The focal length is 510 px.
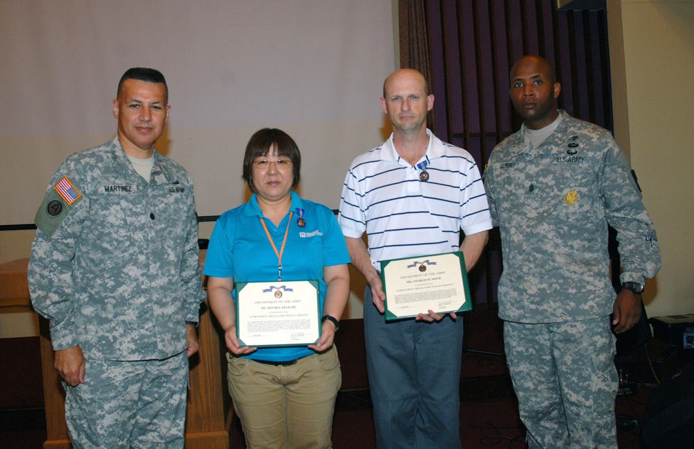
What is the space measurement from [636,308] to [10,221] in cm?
509

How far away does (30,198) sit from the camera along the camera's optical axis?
4.75 metres

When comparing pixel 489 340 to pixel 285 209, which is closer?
pixel 285 209

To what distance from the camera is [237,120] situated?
4.77 metres

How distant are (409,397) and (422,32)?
3.75 metres

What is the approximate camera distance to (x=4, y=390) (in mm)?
3629

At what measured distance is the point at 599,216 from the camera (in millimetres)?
2225

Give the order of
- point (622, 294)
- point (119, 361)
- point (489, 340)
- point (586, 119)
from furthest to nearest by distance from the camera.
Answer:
point (586, 119), point (489, 340), point (622, 294), point (119, 361)

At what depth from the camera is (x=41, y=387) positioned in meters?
3.67

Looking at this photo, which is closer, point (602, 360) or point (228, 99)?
point (602, 360)

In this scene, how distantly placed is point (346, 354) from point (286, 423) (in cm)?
222

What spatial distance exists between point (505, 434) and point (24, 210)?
14.8 ft

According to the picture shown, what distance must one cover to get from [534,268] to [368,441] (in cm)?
149

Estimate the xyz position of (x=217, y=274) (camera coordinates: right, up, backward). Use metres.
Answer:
(-0.49, -0.19, -1.92)

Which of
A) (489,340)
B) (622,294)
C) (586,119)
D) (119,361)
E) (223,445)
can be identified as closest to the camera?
(119,361)

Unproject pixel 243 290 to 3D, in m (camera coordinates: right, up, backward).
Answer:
(-0.36, -0.23, -1.79)

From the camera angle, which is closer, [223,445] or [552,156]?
[552,156]

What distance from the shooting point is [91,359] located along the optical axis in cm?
180

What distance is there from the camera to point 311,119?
4820 millimetres

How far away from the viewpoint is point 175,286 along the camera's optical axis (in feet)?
6.41

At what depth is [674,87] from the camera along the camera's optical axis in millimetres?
4180

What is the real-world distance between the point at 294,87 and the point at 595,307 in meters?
3.47

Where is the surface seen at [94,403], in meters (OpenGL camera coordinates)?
(-0.88, -0.63, -1.79)
